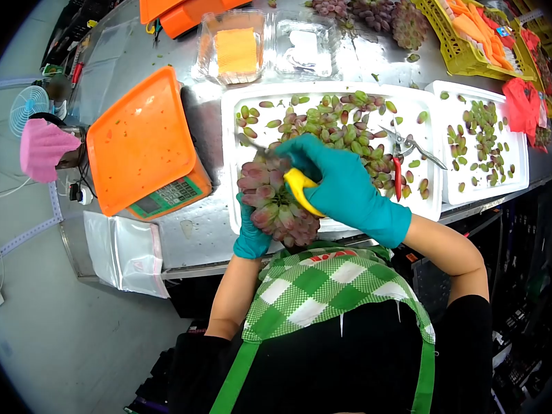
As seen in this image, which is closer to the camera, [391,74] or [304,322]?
[304,322]

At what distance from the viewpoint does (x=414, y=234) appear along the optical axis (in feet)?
0.626

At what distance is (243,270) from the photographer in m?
0.342

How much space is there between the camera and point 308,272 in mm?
219

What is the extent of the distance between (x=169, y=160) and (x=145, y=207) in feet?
0.561

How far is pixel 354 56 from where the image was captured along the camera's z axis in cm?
37.5

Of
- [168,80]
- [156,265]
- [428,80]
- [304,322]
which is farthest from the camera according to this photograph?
[156,265]

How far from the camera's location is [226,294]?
340 millimetres

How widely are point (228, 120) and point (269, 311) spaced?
35.0 centimetres

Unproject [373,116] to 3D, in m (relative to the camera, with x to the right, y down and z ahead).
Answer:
(0.203, -0.193, 0.385)

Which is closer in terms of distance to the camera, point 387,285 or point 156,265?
point 387,285

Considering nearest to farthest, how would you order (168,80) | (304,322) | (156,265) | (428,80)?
(304,322) < (168,80) < (428,80) < (156,265)

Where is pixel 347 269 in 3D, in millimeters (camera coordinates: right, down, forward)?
(76, 67, 212)

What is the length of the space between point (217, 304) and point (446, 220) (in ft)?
1.813

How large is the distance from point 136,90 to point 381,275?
53.4 cm

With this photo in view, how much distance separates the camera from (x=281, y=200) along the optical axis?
261mm

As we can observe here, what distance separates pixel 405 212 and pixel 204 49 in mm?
496

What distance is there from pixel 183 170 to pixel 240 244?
167mm

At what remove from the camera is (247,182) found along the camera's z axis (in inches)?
9.80

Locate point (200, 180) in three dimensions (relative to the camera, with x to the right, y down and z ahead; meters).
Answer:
(-0.155, -0.056, 0.417)

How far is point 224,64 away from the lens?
0.375 meters

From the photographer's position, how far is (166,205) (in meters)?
0.446
